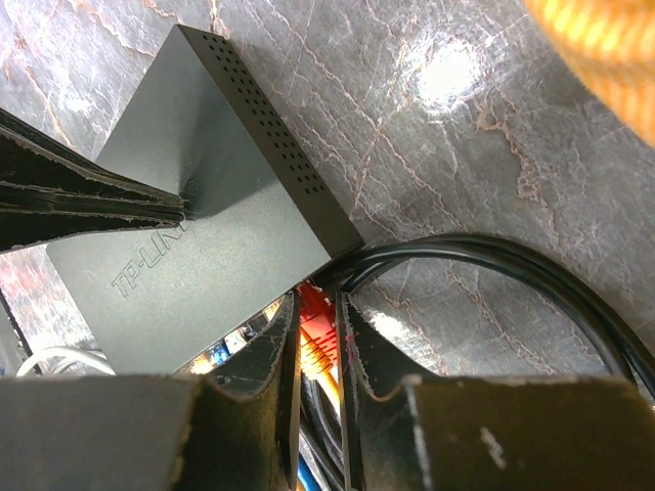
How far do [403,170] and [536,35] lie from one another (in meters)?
0.053

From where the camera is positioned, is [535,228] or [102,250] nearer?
[535,228]

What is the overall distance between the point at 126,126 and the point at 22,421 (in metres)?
0.158

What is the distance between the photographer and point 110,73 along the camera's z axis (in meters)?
0.201

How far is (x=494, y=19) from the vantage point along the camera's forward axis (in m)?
0.113

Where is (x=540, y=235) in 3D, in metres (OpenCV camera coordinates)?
(0.065, -0.003, 0.120)

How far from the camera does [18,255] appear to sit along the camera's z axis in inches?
11.82

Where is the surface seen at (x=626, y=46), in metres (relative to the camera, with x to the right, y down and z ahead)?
(0.040, -0.027, 0.053)

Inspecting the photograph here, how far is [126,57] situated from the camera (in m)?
0.192

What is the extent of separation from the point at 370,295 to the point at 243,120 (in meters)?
0.079

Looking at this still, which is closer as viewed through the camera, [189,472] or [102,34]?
[189,472]

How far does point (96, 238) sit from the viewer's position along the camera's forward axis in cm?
19.6

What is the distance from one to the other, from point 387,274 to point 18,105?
0.853 ft

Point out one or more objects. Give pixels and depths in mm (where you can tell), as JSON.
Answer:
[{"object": "red plug", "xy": [322, 326], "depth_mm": 150}, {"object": "black cable", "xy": [491, 262]}, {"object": "switch", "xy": [195, 236], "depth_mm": 159}]

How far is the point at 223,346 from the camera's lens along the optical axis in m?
0.179

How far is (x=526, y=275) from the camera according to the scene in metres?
0.119

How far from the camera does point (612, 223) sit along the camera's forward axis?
11.0 centimetres

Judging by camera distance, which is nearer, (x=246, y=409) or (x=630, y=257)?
(x=246, y=409)
